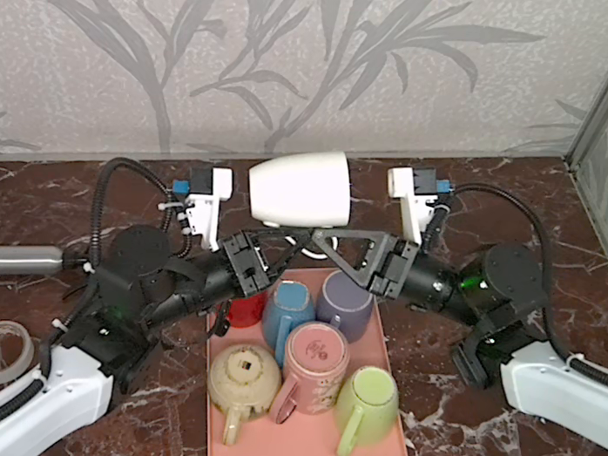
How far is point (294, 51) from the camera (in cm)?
111.1
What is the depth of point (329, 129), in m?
1.242
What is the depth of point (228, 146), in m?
1.271
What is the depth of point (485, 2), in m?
1.041
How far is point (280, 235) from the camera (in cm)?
68.2
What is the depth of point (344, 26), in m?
1.074
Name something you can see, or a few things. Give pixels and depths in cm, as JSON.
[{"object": "pink plastic tray", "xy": [370, 350], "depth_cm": 98.2}, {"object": "pink mug", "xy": [316, 349], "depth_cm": 85.6}]
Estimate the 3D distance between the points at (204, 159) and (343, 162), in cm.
59.6
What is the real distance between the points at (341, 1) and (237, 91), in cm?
24.7
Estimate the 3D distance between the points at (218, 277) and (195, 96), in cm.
59.4
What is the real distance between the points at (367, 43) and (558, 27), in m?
0.319
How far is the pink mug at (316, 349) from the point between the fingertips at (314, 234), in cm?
21.8
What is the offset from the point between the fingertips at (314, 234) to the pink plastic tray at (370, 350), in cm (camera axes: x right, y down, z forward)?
11.7, 18.6, 27.6
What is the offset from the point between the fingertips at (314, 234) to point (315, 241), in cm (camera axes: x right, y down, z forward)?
0.1, 0.6, -0.9
